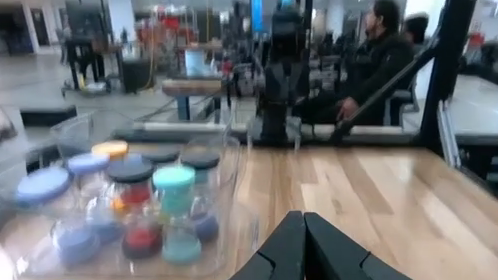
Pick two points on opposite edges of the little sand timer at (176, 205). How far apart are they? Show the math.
Physical size ≈ 10.1 cm
Edge pixels: (173, 166), (181, 264)
Apparent size = √((181 - 173)² + (264 - 166)²) = 98 px
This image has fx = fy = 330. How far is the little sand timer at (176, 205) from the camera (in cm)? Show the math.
Depth = focal length · physical size / apparent size = 330 · 10.1 / 98 = 34.0 cm
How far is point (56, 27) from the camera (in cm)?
370.7
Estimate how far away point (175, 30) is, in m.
3.08
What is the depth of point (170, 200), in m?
0.33
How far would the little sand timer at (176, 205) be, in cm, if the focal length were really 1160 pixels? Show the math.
Depth = focal length · physical size / apparent size = 1160 · 10.1 / 98 = 119.6 cm
